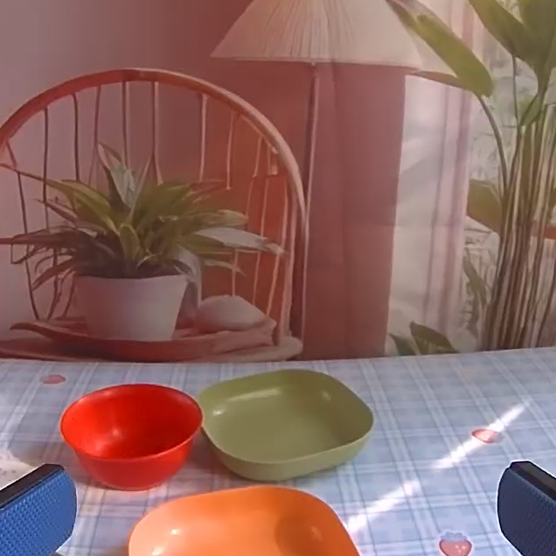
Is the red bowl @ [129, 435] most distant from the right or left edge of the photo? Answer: right
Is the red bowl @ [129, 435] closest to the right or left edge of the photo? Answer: left
